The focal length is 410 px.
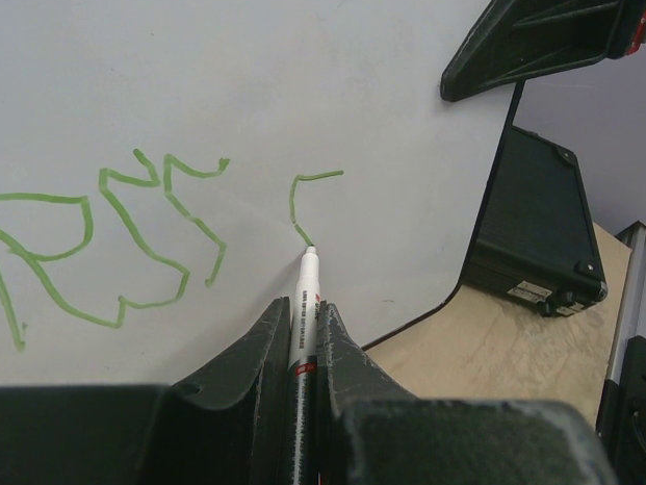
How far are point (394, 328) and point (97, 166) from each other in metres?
0.220

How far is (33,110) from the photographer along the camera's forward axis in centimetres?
10.6

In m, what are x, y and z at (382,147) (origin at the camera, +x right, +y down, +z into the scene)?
(0.026, -0.042, 0.179)

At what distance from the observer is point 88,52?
10.5cm

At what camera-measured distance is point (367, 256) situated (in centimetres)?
22.0

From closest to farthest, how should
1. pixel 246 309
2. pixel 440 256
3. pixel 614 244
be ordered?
pixel 246 309, pixel 440 256, pixel 614 244

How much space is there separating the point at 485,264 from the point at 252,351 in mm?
311

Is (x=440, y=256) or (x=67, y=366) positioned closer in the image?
(x=67, y=366)

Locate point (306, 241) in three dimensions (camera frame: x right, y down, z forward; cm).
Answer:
(-0.8, 0.0, 18.9)

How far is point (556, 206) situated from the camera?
0.405m

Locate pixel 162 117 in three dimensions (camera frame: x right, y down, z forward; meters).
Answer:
(-0.049, -0.038, 0.124)

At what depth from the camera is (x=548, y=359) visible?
376 millimetres

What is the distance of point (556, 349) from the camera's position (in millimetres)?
385

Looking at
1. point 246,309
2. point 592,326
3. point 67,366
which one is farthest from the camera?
point 592,326

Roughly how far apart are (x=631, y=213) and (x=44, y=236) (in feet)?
2.132

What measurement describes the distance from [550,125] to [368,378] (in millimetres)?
560

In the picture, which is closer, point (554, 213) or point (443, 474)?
point (443, 474)

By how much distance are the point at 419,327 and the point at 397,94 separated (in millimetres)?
237

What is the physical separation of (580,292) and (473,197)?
200mm

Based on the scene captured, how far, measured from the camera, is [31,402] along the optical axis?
0.033m

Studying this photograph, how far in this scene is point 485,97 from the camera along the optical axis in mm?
195

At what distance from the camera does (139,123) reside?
0.122m

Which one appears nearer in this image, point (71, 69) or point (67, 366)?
point (71, 69)
